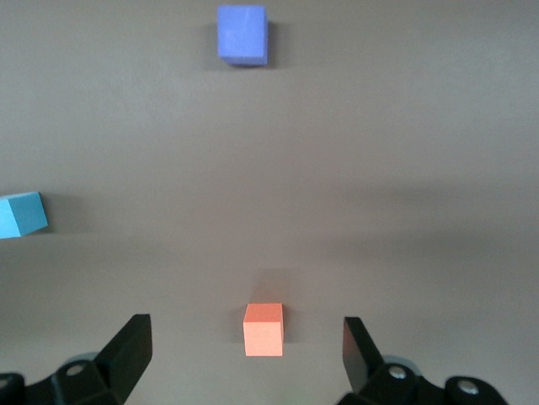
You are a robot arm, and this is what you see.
narrower than 30 mm, the orange block at [263, 321]?
no
